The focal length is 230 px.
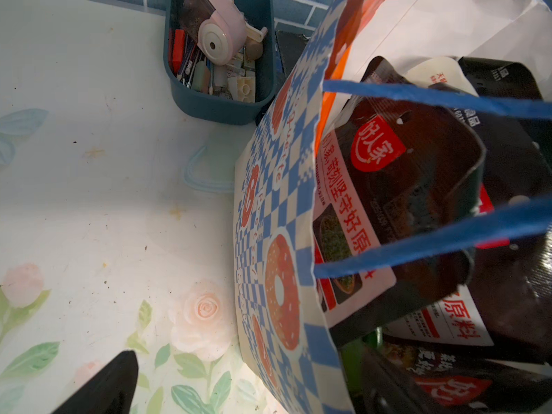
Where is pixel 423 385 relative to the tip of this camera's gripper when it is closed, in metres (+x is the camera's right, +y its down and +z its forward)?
(0.051, -0.011, -0.026)

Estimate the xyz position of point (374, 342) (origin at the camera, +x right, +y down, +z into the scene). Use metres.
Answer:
(0.036, 0.047, 0.087)

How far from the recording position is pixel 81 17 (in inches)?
13.74

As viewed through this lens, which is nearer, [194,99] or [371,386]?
[371,386]

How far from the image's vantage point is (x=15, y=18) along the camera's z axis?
0.31 meters

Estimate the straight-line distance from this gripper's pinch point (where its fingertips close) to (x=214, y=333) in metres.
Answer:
0.25

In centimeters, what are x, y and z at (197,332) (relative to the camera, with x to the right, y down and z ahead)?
(-10.7, 16.0, 29.4)

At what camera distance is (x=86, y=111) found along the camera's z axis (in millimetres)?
313

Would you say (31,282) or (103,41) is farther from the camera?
(103,41)

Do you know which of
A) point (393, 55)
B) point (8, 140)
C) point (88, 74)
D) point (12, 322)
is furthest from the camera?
point (88, 74)

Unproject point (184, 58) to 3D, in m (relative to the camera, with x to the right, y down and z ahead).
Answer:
(-0.145, -0.214, 0.359)

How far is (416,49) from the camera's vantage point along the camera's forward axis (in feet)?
0.65

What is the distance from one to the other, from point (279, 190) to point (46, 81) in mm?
405

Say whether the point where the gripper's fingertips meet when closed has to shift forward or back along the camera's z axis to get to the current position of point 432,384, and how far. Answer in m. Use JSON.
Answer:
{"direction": "back", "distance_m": 0.029}

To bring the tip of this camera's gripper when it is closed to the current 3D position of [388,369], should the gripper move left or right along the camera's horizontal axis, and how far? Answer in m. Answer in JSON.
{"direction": "right", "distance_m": 0.048}

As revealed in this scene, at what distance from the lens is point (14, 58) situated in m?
0.29

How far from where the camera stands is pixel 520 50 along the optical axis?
0.653 feet

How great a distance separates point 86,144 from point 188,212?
0.544ft

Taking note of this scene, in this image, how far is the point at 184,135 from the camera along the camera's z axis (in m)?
0.36

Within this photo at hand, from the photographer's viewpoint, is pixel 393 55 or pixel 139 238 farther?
pixel 139 238

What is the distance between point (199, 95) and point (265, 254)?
0.27m

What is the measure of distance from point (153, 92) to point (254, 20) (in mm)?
229

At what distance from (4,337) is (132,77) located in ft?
1.19

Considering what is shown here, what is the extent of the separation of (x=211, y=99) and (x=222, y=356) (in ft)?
1.10

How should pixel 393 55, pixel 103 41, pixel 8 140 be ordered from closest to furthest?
1. pixel 393 55
2. pixel 8 140
3. pixel 103 41

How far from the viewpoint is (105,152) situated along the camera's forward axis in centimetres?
30.9

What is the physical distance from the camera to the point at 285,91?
0.536 ft
